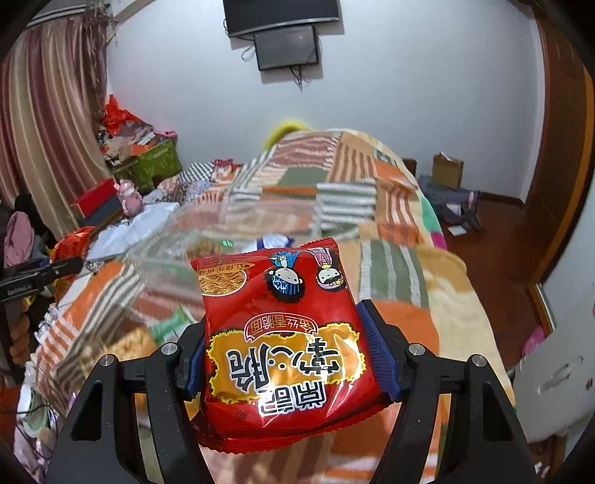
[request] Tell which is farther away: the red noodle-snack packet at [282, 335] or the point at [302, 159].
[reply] The point at [302, 159].
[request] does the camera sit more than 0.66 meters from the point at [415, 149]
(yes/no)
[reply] Yes.
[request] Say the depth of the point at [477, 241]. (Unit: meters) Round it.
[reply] 1.12 meters.
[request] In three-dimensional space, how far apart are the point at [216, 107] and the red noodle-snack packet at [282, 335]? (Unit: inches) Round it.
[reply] 71 inches.
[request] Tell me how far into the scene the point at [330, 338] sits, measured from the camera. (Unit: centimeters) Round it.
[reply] 9 centimeters.
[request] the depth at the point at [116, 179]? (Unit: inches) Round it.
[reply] 55 inches.
